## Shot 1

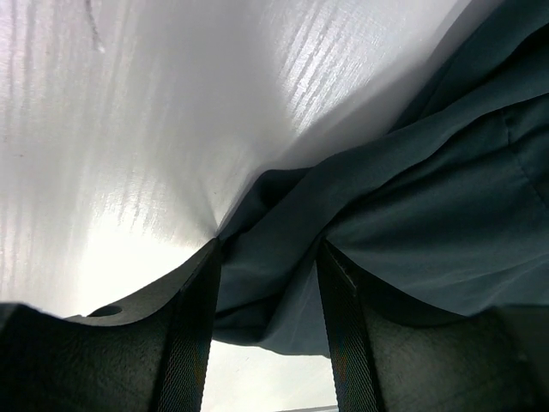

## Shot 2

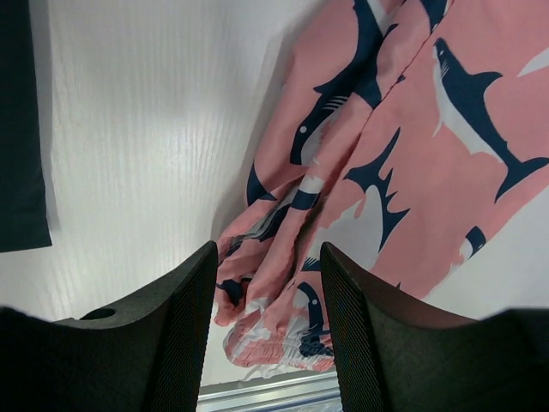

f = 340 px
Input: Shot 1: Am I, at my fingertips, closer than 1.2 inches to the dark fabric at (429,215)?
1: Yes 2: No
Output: 2
